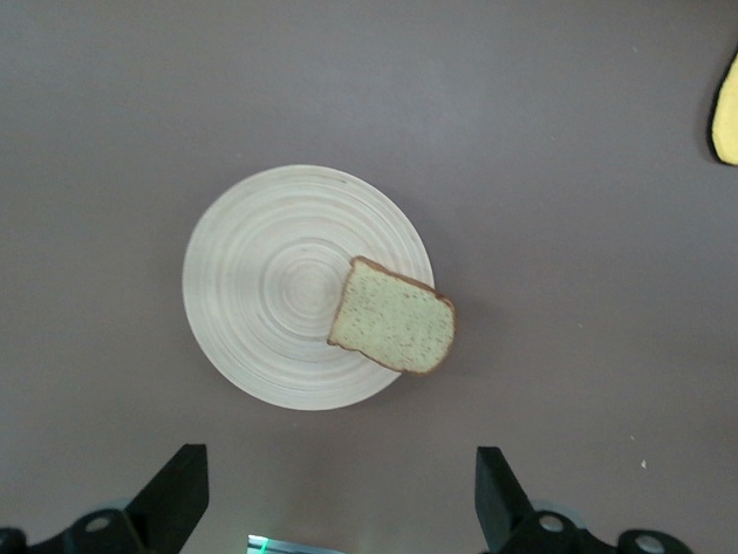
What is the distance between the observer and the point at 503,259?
1.834 feet

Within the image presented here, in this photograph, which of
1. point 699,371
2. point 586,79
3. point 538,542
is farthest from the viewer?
point 699,371

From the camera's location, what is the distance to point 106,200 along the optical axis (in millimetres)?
559

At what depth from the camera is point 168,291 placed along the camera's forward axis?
22.91 inches

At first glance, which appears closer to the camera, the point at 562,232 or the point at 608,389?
the point at 562,232

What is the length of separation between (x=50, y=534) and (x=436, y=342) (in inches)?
25.20

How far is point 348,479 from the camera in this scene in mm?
629

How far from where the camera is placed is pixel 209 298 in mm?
551

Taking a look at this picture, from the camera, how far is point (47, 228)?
568 mm

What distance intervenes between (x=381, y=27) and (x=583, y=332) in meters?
0.441

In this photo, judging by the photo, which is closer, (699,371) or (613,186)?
(613,186)

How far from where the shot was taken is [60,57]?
1.725 ft

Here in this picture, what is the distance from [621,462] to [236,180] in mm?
630

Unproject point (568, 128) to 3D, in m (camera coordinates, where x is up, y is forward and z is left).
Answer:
(0.172, 0.524, -0.232)

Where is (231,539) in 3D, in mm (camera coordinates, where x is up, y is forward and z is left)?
(-384, 654, 201)

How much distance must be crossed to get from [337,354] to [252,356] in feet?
0.352

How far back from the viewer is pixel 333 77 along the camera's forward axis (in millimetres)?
522

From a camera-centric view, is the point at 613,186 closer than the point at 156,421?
Yes

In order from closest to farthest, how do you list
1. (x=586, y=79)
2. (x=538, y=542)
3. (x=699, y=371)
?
1. (x=538, y=542)
2. (x=586, y=79)
3. (x=699, y=371)

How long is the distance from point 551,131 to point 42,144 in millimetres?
605

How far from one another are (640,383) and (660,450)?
0.106 m

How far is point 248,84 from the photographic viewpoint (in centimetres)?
52.6

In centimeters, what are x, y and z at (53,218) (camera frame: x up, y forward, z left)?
(7.3, 56.5, 39.4)
